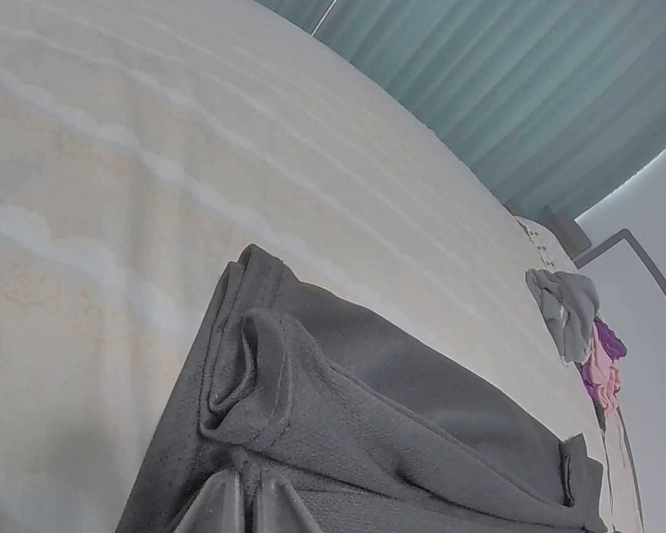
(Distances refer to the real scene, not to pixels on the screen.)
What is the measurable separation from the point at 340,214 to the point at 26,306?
0.208 m

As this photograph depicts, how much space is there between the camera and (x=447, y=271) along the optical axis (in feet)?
1.104

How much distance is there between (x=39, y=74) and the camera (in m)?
0.129

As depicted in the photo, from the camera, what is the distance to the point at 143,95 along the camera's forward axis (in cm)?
17.9

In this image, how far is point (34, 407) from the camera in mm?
57

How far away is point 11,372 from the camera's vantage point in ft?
0.188

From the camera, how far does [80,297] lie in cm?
8.5

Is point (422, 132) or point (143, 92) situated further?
point (422, 132)

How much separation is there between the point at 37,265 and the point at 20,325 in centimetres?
2.4

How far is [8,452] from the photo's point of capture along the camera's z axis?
0.046 m

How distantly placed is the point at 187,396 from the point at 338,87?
616 millimetres

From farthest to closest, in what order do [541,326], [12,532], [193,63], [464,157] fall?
[464,157] > [541,326] > [193,63] > [12,532]

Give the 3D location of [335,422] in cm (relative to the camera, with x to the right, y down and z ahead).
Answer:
(0.3, 5.7, 11.1)

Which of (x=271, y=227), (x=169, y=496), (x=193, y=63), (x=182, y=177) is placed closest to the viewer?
(x=169, y=496)

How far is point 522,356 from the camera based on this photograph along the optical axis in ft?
1.233

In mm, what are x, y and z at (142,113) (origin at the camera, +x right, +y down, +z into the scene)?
(-111, -100, 167)

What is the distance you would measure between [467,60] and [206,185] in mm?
1683

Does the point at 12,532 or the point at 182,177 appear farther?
the point at 182,177

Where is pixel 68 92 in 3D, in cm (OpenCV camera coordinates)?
(-14.6, -11.1, 13.6)

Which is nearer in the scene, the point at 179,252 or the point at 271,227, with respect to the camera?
the point at 179,252

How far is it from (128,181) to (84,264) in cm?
5.5

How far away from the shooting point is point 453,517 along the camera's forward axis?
138 mm

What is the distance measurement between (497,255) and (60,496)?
67.2cm
